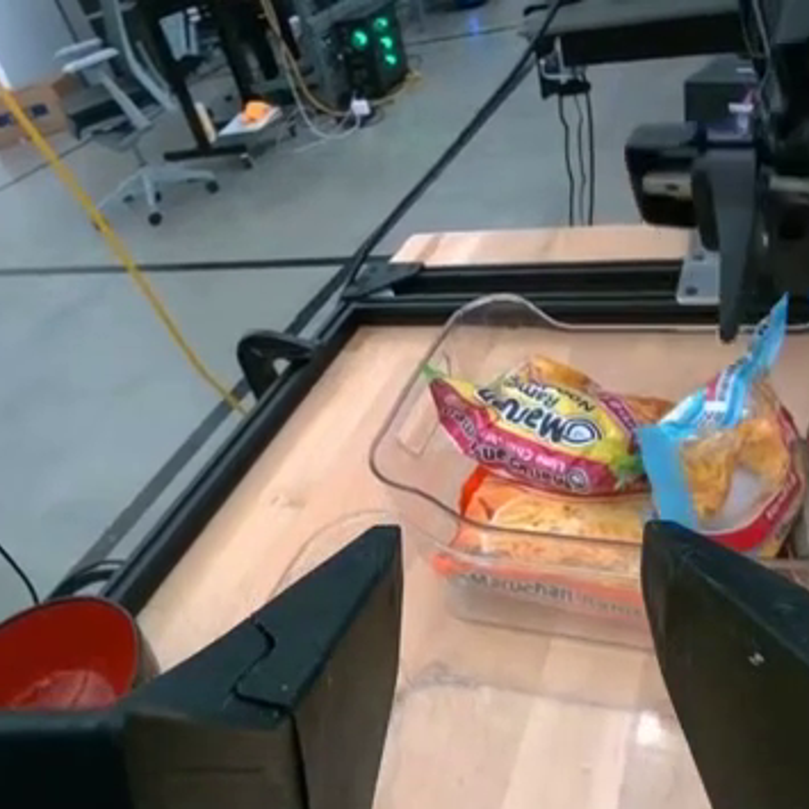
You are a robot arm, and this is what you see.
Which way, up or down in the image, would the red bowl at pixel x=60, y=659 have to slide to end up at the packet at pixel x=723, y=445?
up

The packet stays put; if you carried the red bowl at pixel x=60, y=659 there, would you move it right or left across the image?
right

